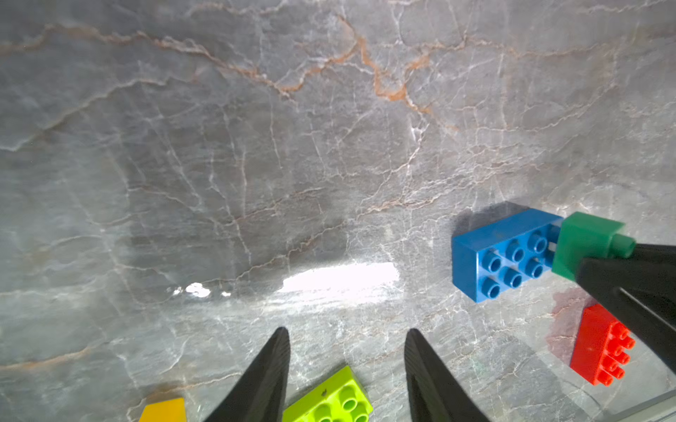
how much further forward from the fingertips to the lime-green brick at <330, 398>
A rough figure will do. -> 0.01 m
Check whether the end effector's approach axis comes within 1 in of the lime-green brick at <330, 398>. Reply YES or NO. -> NO
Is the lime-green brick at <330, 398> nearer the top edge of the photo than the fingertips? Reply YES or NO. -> NO
